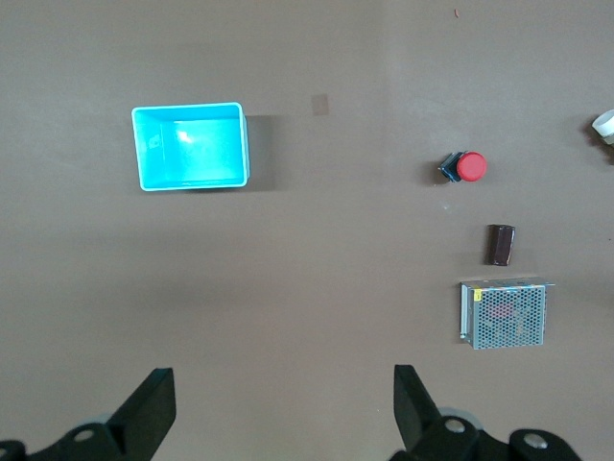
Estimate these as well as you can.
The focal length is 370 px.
Question: What distance separates the red button at x=470, y=167 from the cyan box at x=190, y=144?
Answer: 39.8 cm.

Question: What depth does the camera see the point at x=248, y=371 at?
Answer: 61.9 cm.

Question: In the actual world, the point at x=19, y=172 is how far from the point at x=396, y=305?
Answer: 61.9 cm.

Question: If I'm looking through this camera, how far away is the point at x=175, y=139?
Answer: 55.3 cm.

